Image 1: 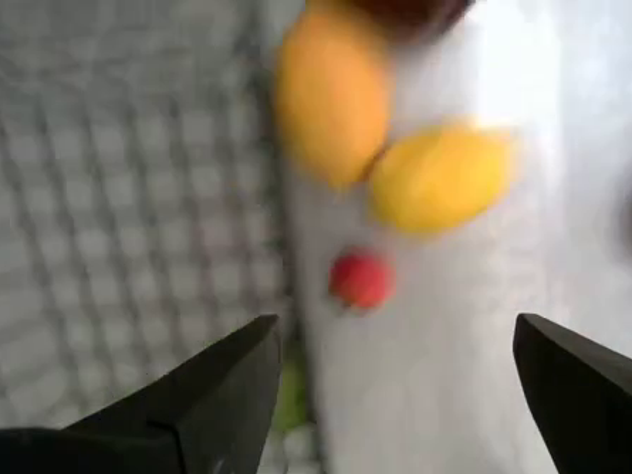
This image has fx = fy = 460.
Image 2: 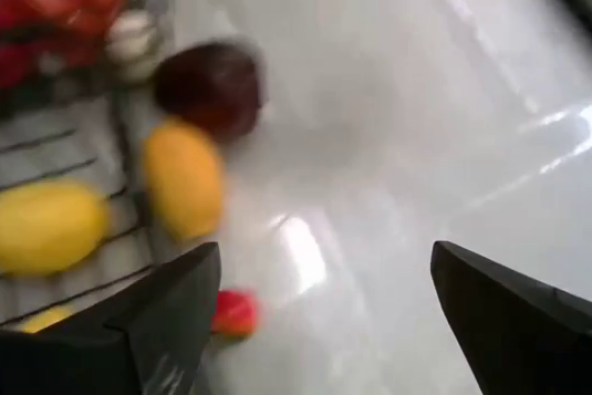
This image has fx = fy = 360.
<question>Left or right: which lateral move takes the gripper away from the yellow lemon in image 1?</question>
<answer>Left.</answer>
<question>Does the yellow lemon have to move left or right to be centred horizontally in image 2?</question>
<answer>Right.</answer>
